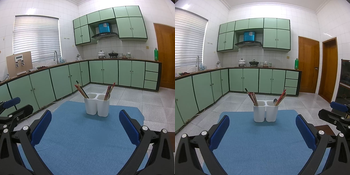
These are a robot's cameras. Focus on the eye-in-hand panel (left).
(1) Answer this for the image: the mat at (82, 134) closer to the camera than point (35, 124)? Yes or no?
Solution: no
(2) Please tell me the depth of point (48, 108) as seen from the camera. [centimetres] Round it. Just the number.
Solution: 149
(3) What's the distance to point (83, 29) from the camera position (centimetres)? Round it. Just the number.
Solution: 219
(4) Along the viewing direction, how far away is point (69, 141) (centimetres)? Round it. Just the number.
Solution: 32
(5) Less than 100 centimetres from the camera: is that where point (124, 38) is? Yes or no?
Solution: no
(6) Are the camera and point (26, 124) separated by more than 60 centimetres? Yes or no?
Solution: yes
